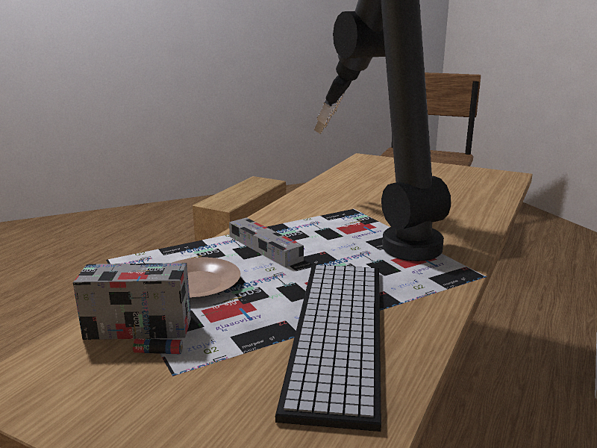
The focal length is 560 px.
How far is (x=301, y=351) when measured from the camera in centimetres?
80.7

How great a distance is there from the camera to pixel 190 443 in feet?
2.17

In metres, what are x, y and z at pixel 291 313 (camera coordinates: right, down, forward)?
(-0.012, 0.151, 0.940)

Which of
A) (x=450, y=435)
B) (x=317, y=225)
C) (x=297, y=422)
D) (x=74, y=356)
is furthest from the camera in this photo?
(x=450, y=435)

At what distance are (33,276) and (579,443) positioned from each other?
2.29 m

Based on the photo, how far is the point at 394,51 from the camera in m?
1.07

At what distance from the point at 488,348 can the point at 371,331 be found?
4.362 ft

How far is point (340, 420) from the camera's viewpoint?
2.223 ft

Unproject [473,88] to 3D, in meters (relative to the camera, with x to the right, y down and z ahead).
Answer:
(0.847, -0.656, 2.690)

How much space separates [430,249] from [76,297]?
0.67 meters

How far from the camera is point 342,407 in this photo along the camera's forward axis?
694 millimetres

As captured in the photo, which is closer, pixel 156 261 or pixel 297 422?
pixel 297 422

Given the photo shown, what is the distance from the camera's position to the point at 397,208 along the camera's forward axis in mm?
1119

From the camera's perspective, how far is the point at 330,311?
0.91 m

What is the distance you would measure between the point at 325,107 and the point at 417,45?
326 mm

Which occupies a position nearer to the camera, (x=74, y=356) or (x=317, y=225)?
(x=74, y=356)

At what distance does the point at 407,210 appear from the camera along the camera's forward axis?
109.2 cm

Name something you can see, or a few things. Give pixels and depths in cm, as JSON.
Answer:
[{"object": "battery", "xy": [157, 346], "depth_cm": 82.1}, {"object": "box", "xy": [266, 242], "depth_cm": 113.6}, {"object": "keyboard", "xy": [336, 352], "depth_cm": 80.3}]
